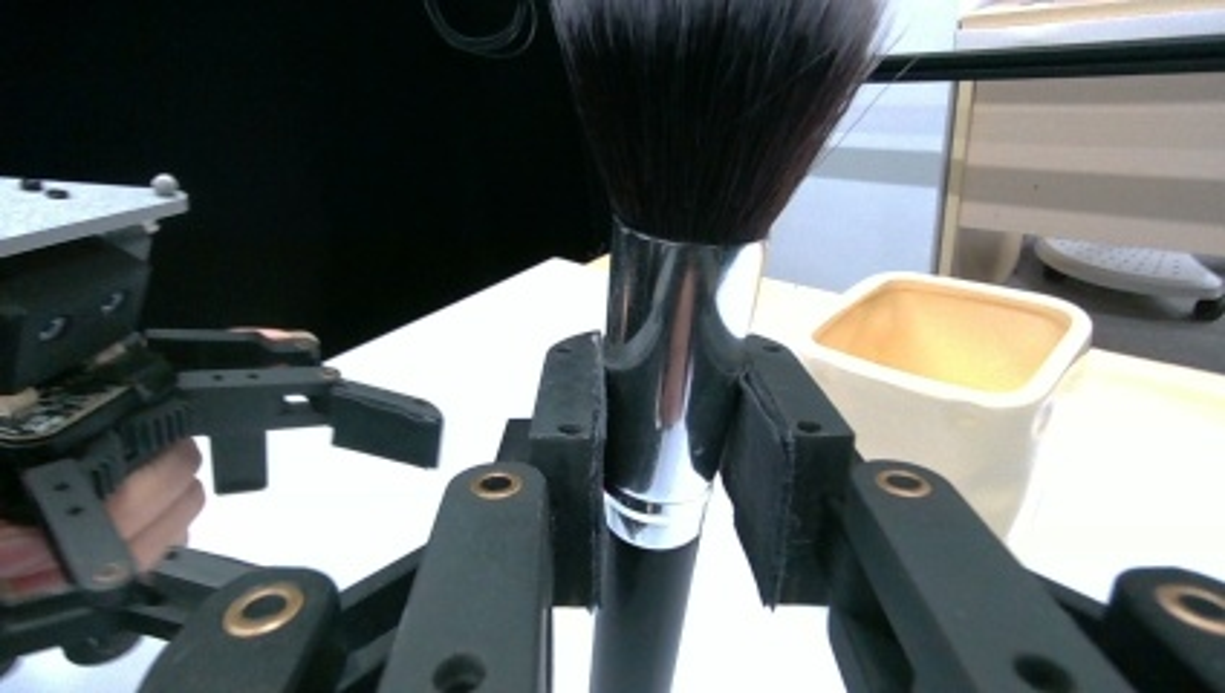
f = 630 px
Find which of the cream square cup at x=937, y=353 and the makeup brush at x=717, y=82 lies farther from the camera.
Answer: cream square cup
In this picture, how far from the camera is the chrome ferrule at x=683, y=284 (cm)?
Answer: 7.8
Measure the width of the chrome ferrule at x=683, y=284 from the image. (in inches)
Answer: 0.7
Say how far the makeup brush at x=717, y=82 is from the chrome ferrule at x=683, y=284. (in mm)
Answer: 24
